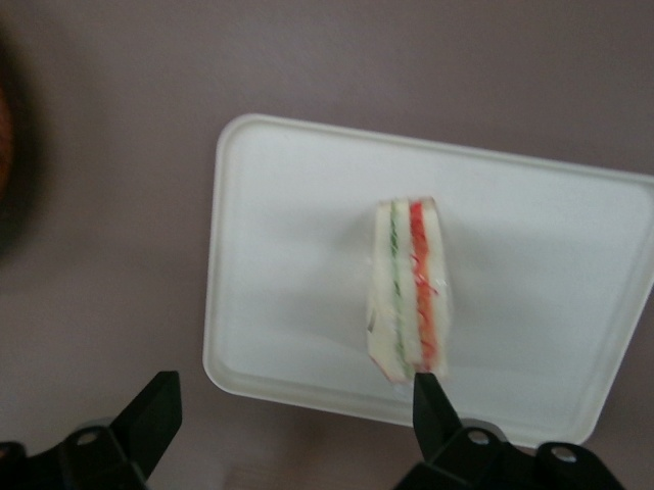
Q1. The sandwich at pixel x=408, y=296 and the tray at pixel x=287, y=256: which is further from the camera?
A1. tray

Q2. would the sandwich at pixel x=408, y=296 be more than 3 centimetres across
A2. Yep

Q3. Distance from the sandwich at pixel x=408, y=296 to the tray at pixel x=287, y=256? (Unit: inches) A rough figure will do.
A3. 5

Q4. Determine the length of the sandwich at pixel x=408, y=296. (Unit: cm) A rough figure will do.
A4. 14

